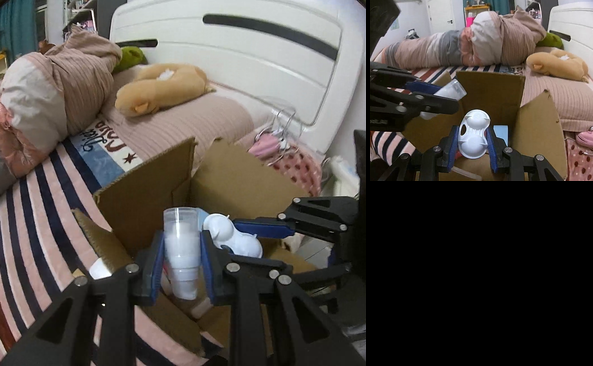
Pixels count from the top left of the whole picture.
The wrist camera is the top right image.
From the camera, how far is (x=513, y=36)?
0.51 m

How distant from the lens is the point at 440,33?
0.67 m

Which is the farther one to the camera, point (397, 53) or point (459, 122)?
point (397, 53)

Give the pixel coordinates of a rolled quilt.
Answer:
[462, 45]

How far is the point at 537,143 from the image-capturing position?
0.364 ft

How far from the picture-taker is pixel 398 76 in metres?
0.10

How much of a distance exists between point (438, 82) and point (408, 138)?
10.5 cm

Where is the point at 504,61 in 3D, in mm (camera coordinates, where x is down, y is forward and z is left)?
(-179, 632, -138)

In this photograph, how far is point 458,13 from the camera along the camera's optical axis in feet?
8.24

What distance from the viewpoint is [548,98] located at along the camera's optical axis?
147 millimetres

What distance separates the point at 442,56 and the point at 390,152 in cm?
59.3

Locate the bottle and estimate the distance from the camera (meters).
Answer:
[450, 90], 0.122 meters

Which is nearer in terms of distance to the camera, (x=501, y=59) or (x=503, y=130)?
(x=503, y=130)

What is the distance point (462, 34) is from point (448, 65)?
23.2 centimetres

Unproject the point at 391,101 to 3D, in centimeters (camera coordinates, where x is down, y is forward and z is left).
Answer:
(0.6, 6.2, 6.9)

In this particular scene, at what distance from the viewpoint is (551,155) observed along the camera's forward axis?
8.2cm

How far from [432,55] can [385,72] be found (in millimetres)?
611

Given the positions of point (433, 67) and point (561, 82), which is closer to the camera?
point (561, 82)

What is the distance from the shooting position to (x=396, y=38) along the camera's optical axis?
183.8cm
